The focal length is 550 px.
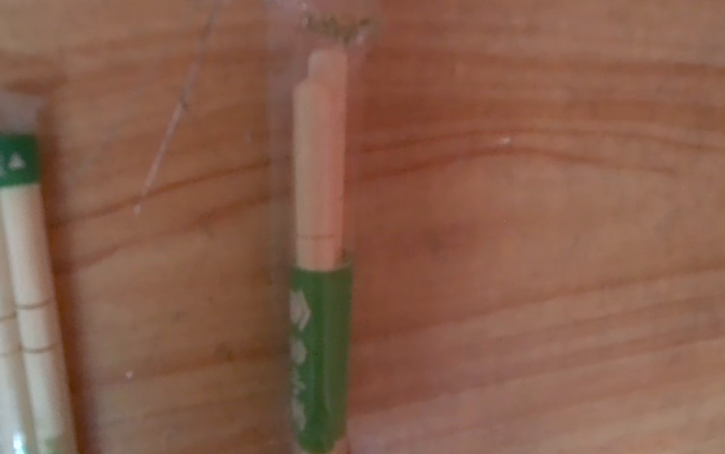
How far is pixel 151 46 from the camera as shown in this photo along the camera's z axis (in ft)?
0.25

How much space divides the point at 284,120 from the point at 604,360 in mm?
73

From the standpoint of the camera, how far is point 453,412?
10.1cm

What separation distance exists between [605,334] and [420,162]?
0.05 metres

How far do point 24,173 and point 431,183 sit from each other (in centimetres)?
6.0

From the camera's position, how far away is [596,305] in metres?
0.10

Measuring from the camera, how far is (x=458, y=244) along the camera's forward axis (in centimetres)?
9.3

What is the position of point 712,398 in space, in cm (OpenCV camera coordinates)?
(7.0, 3.2, 11.5)

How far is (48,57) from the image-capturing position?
72 millimetres

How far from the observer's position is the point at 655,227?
103 millimetres

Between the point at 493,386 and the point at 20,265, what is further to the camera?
the point at 493,386

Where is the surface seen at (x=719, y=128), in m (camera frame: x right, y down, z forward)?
(0.062, -0.016, 0.102)

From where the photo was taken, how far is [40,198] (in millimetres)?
73

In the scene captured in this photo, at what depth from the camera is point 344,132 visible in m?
0.08

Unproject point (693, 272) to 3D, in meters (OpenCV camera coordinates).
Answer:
(0.061, 0.008, 0.107)

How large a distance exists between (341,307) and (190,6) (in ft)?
0.15

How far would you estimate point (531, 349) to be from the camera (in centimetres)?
10.2

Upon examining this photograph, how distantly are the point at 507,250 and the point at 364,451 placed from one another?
0.04m

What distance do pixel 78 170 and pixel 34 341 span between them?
0.02 m

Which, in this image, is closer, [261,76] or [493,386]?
[261,76]
